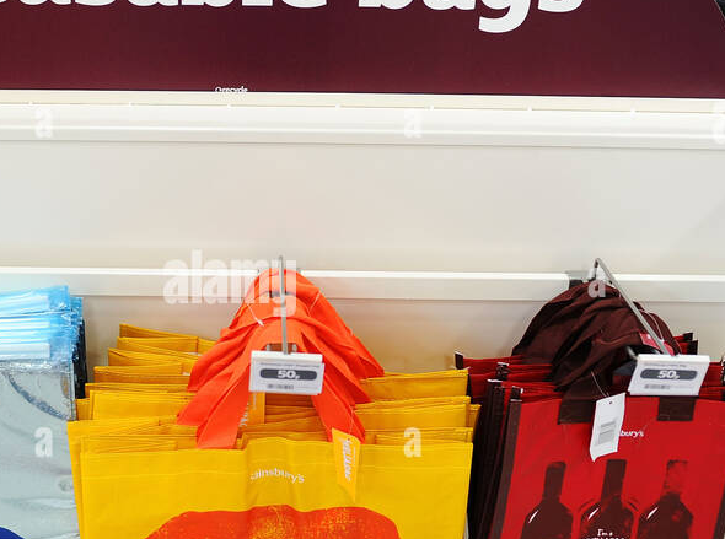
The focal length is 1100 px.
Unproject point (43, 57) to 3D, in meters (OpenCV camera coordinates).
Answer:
(-0.46, -0.30, 1.56)

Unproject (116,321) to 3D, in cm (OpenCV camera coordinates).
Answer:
(-38, 8, 167)

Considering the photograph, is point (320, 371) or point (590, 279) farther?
point (590, 279)

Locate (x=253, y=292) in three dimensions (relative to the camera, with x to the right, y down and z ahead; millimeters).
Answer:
(-159, 34, 1602)

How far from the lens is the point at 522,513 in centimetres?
158

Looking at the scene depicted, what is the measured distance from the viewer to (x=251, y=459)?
1480 millimetres

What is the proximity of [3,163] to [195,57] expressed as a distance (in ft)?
1.04

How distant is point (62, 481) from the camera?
1.56 m

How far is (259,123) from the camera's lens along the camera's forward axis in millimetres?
1572

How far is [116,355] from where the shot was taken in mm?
1582

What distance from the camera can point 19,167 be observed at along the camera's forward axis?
1.55 m

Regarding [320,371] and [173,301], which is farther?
[173,301]

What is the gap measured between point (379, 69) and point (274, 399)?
50cm

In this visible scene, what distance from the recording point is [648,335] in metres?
1.53

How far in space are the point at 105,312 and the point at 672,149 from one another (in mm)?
861

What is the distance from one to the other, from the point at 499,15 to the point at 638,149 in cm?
27

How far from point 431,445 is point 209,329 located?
1.32ft

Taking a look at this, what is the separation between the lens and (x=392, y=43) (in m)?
1.61

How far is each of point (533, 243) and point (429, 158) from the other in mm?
213

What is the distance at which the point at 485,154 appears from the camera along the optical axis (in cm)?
162
